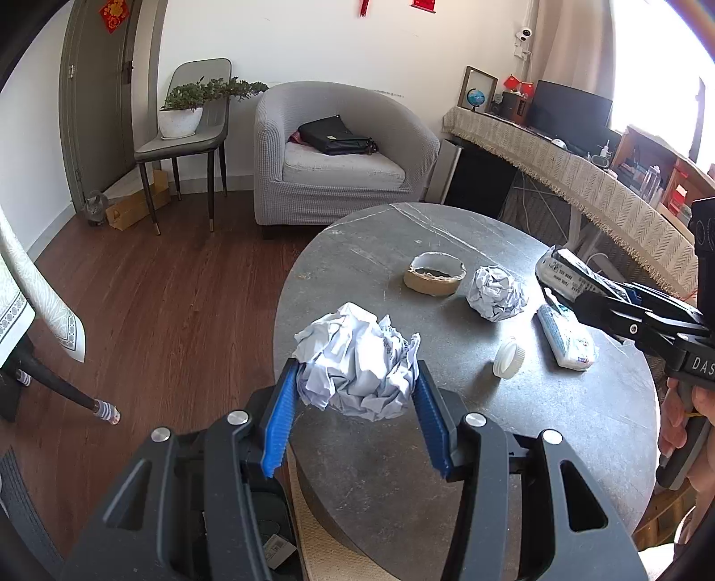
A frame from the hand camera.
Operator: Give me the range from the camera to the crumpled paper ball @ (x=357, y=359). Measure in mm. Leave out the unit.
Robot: 107
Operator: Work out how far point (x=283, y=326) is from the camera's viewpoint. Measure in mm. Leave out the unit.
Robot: 182
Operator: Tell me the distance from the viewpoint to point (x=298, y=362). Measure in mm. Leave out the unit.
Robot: 113
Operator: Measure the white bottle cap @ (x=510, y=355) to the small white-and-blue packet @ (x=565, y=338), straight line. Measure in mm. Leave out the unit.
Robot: 90
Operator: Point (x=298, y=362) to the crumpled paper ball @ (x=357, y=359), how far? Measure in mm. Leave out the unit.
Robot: 26
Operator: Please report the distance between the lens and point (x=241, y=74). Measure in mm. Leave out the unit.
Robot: 982
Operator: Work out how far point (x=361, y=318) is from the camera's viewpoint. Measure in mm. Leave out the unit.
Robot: 122
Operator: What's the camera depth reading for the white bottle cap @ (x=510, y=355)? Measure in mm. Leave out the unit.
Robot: 166
